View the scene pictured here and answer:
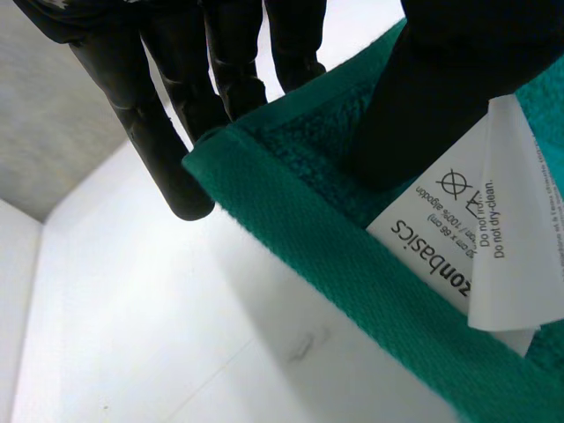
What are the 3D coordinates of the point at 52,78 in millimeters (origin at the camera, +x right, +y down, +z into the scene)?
(-366, -216, 545)

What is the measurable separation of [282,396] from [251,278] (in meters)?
0.089

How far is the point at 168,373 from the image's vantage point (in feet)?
0.823

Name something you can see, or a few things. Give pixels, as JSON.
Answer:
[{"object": "label", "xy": [459, 238]}]

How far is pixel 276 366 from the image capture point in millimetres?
212

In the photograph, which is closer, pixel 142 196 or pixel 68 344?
pixel 68 344

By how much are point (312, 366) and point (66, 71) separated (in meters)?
0.595

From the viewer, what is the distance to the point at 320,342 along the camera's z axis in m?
0.207

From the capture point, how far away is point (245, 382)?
0.217 metres

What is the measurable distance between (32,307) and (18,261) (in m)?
0.100

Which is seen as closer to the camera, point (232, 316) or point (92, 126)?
point (232, 316)

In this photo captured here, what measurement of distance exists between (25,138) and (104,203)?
194 millimetres

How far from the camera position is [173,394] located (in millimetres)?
238

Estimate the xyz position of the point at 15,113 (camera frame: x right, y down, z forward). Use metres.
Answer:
(-0.423, -0.160, 0.542)

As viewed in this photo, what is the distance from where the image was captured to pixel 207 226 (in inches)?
13.19

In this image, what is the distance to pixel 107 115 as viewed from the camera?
1.982 ft

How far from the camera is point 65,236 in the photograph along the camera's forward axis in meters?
0.518

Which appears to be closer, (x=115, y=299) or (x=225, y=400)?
(x=225, y=400)
